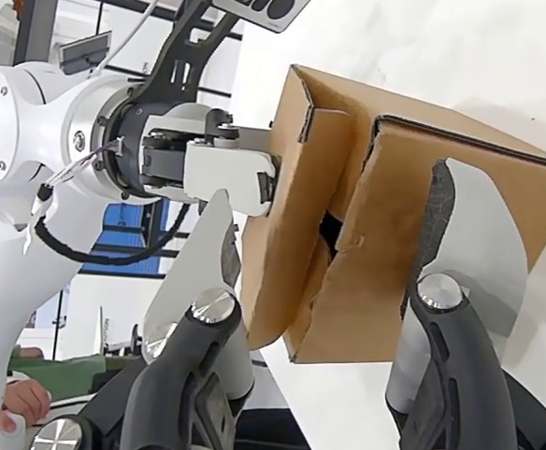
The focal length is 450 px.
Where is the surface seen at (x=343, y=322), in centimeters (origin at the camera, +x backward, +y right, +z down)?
(-15.5, 2.2, 3.3)

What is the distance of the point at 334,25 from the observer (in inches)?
13.09

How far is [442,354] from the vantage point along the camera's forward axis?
0.254 ft

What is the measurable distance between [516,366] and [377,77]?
0.597 ft

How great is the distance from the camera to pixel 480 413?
6.7 cm

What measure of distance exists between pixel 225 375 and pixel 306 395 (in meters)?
0.234

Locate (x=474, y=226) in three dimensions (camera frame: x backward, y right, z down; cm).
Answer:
(-9.4, 4.2, 0.1)

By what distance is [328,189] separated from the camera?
0.496 feet

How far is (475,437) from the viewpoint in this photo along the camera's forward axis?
0.064m

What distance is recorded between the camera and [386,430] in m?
0.222

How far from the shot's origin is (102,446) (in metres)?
0.080

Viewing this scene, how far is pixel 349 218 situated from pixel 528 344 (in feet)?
0.263

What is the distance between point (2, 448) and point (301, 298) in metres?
0.728

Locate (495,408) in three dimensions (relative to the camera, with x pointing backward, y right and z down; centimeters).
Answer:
(-6.8, 3.4, 2.9)

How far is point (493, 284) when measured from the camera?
0.092m

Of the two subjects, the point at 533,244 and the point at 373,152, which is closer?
the point at 373,152

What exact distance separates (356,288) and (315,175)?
0.039m

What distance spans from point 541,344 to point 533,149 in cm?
6.7

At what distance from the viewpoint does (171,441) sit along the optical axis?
69mm
